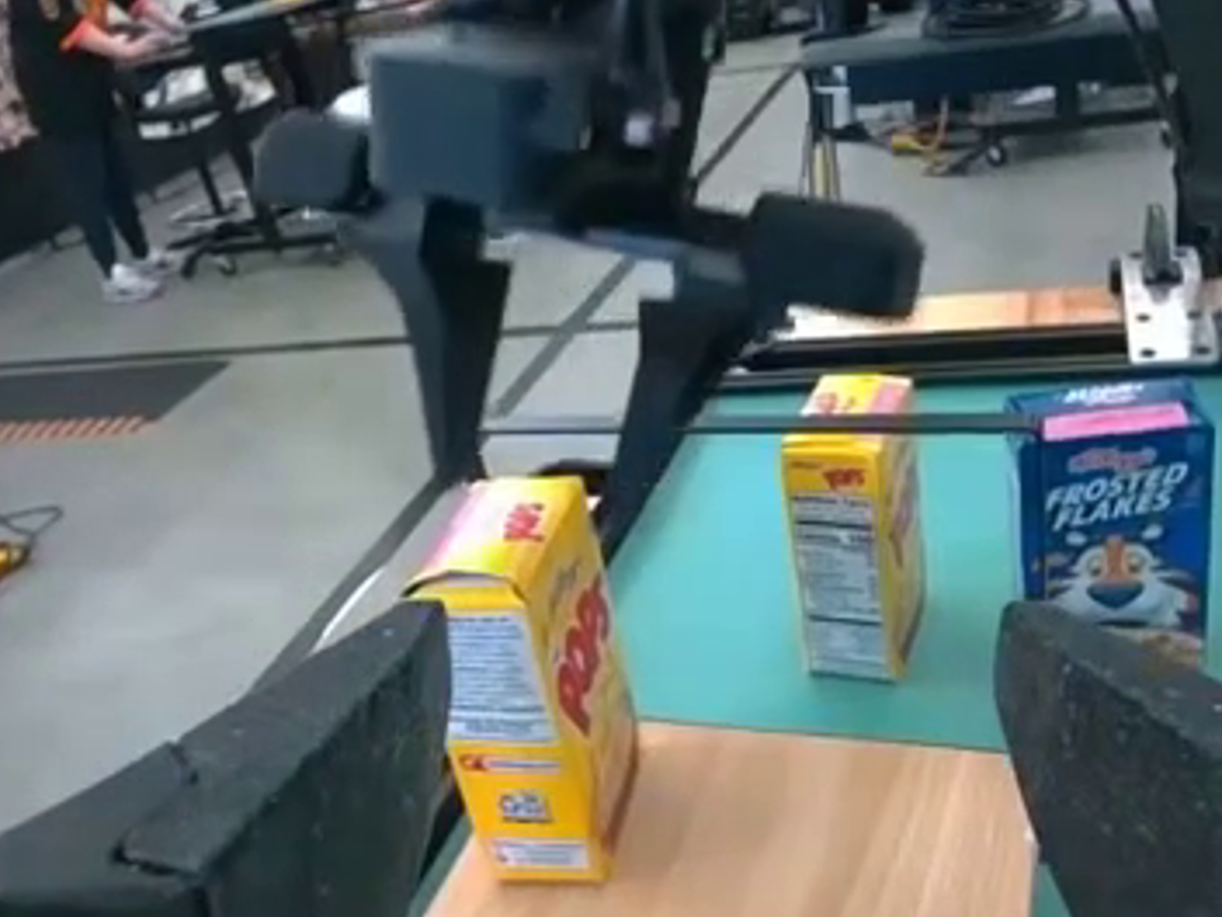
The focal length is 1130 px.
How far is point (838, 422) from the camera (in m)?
0.465
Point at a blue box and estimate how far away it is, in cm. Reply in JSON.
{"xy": [1119, 456], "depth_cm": 43.0}
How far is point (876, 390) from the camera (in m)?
0.494
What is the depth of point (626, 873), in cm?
38.5
